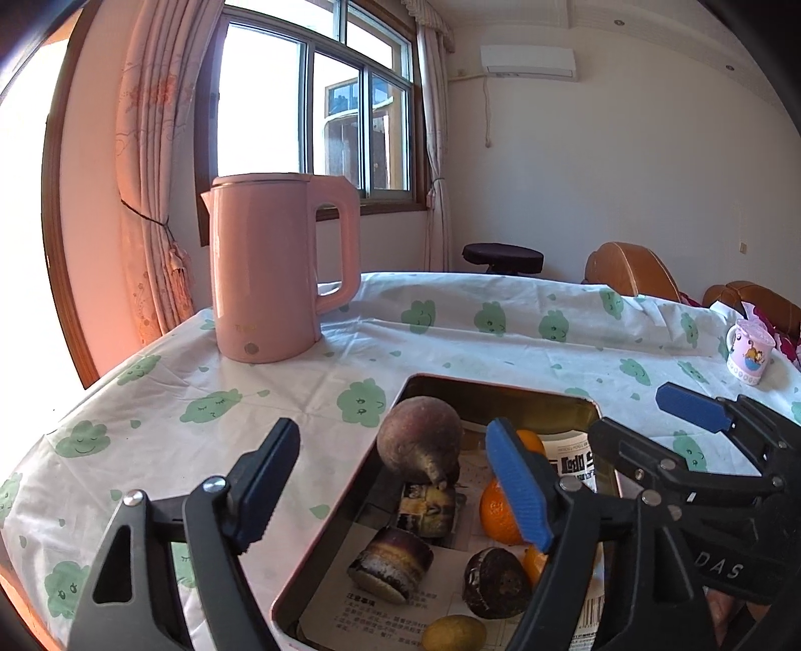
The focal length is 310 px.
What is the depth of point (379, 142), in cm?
174.3
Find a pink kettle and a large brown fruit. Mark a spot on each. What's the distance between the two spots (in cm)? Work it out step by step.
Pink kettle: pixel (268, 304), depth: about 31.9 cm
Large brown fruit: pixel (418, 441), depth: about 14.6 cm
Offset in the image plane: about 17.6 cm
Depth offset = 31.9 - 14.6 = 17.3 cm
Distance = sqrt(offset in the image plane^2 + depth offset^2) = sqrt(17.6^2 + 17.3^2) = 24.7 cm
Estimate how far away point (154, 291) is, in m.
0.647
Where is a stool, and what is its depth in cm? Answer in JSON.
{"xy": [504, 258], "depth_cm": 190.1}
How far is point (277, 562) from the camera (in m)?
0.131
